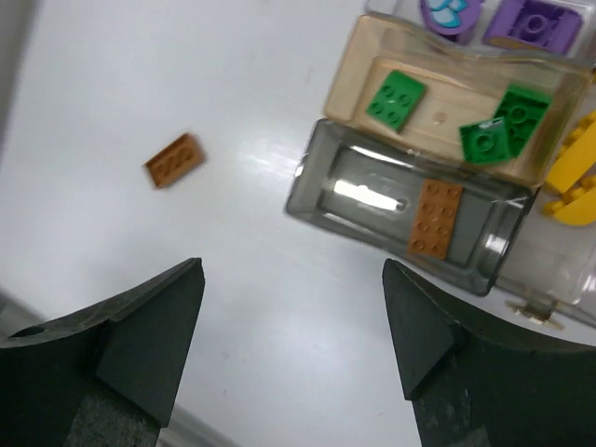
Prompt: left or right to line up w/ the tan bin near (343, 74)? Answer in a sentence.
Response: For alignment with the tan bin near (343, 74), the direction of travel is right.

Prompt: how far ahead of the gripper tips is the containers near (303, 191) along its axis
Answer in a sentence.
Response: The forward distance from the fingertips along the gripper's axis to the containers near (303, 191) is 13.0 cm.

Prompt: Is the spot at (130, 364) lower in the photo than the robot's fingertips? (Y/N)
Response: Y.

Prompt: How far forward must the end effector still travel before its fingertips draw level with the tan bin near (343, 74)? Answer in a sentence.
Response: The approach-axis offset between the TCP and the tan bin near (343, 74) is 18.3 cm.

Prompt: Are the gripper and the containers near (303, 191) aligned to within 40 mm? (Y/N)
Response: N.

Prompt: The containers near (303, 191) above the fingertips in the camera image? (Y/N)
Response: Y.

